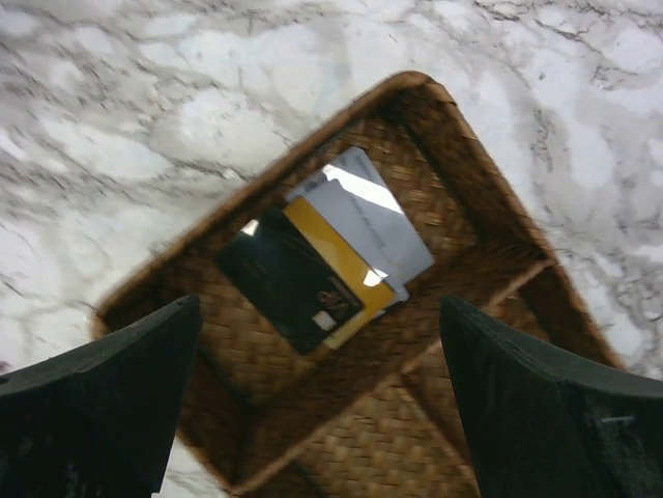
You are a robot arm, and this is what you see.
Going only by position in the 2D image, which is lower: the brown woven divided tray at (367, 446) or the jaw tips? The brown woven divided tray at (367, 446).
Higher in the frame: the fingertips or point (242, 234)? Point (242, 234).
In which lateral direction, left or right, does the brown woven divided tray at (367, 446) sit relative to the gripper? Right.
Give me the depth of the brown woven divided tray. 27.4 centimetres.
